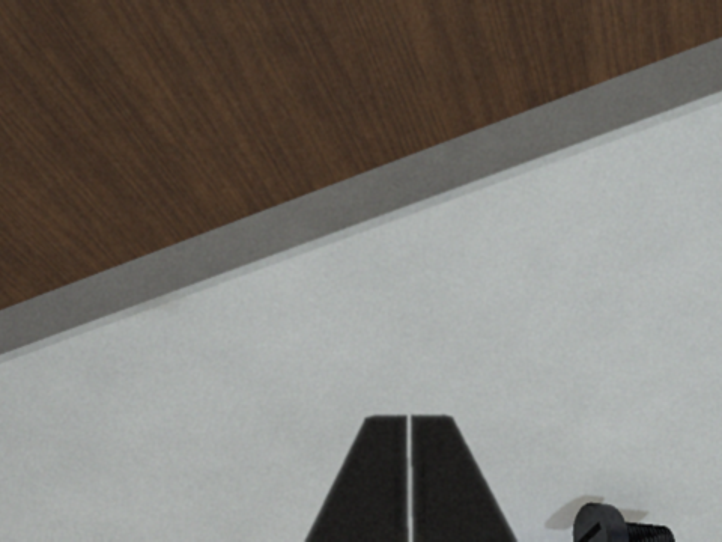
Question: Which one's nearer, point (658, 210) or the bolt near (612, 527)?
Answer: Point (658, 210).

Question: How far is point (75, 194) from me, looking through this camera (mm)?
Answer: 1147 mm.

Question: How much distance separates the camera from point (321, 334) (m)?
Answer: 0.226 m.

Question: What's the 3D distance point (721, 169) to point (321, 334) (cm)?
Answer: 13.7 cm.

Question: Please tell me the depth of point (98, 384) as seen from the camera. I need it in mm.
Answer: 236 mm.

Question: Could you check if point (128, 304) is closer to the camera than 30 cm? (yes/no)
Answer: Yes.

